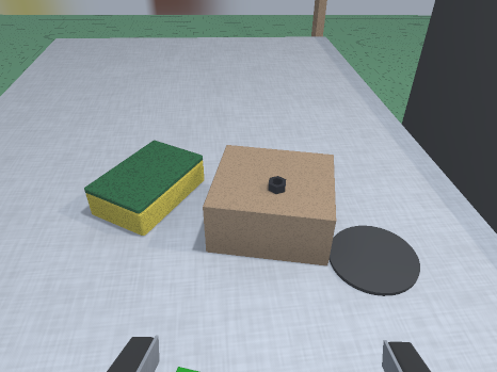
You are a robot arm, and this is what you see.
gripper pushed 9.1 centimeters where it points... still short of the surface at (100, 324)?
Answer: yes
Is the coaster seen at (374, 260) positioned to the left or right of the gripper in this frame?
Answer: right
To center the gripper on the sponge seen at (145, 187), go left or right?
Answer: left
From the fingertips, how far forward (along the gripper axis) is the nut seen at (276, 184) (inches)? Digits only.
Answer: 9.9
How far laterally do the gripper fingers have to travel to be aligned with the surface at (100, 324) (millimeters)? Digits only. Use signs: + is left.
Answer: 138
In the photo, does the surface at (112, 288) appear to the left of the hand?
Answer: yes
